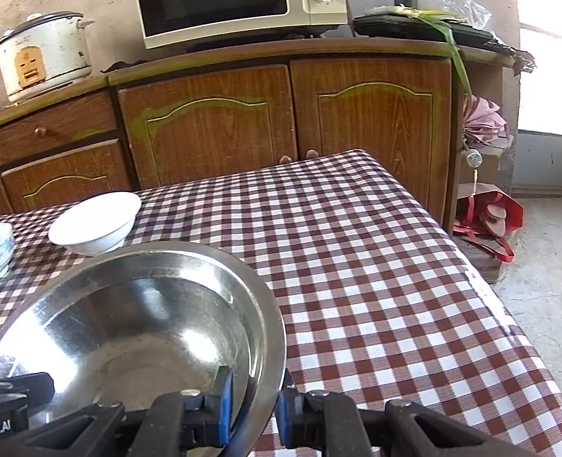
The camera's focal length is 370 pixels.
What's the range from the camera to pixel (x=92, y=125) (cm)?
77.8 centimeters
What's the depth to the checked table seen at (x=373, y=286) (cm)?
40.3 centimeters
What's the as-the-crow-flies distance from the checked table seen at (x=373, y=286) to pixel (x=179, y=110) (cm)?
58.8 centimeters
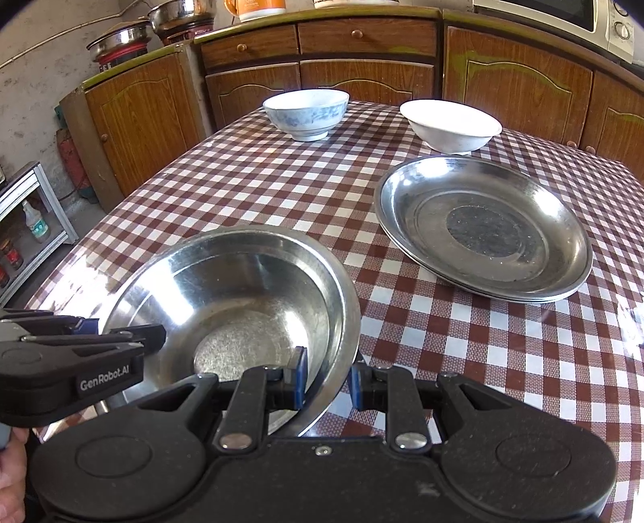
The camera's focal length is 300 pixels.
What's the range from the camera to pixel (x=479, y=114) (cm)?
37.5 centimeters
What's the depth to the steel bowl seen at (x=242, y=298) (cm)?
19.4 centimeters
What's the as-the-crow-flies distance from pixel (x=527, y=153) to the steel plate seen at (x=483, y=225) (cm)?
27.9 centimeters
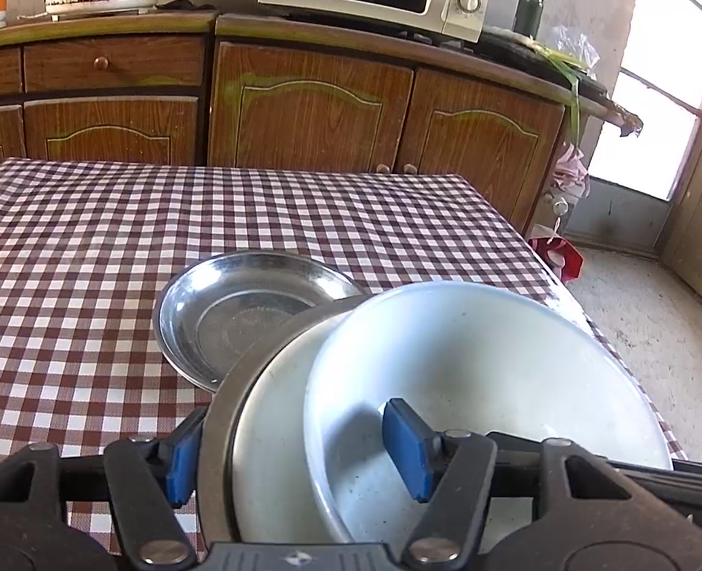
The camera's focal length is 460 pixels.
What's the range from the camera to pixel (x=395, y=181) (cm)?
85.8 centimeters
What's the depth to the worktop seen at (x=27, y=291) (cm)?
40.8 centimeters
What's the as-the-crow-flies distance from the white plate seen at (x=280, y=445) to the worktop seen at (x=27, y=291) (cm)?
45.5 centimeters
